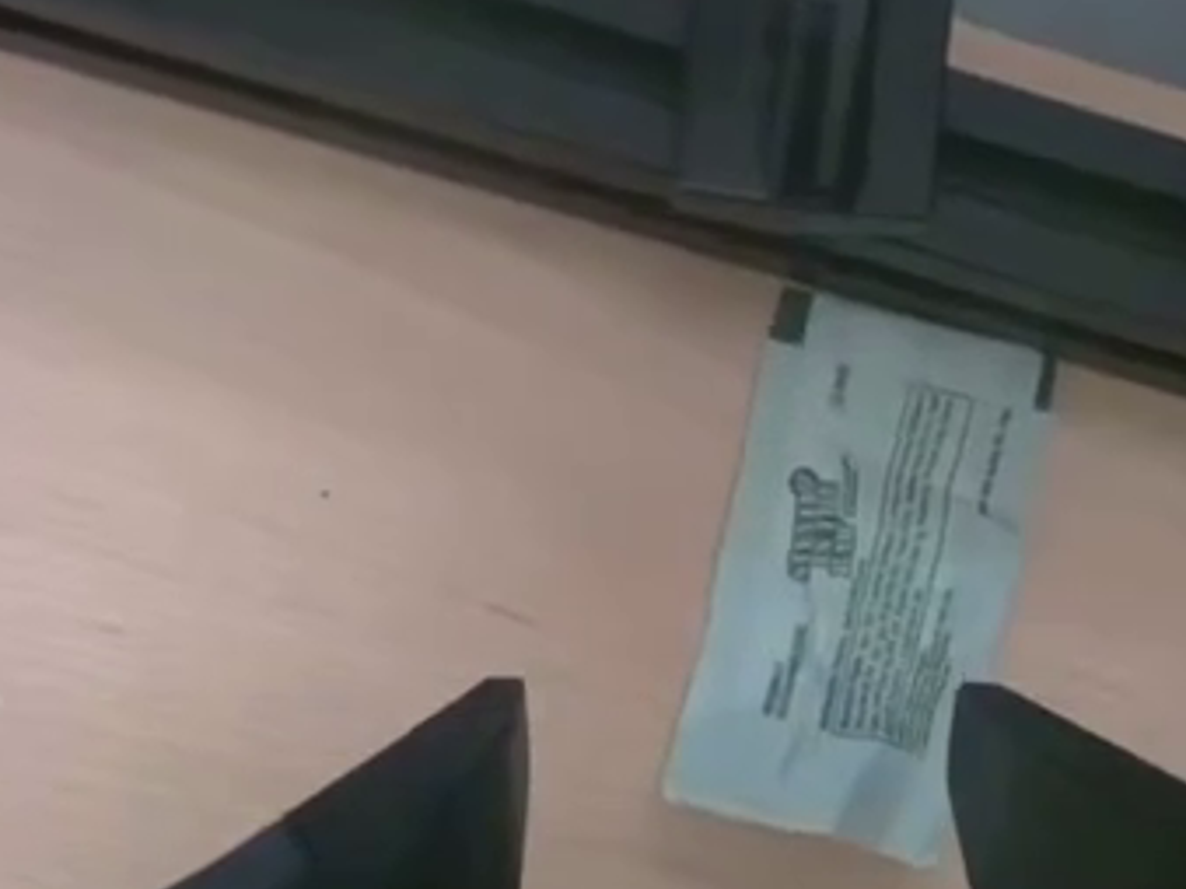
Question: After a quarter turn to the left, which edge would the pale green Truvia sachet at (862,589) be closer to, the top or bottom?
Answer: top

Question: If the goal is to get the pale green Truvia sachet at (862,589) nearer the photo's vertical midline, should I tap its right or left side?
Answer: right

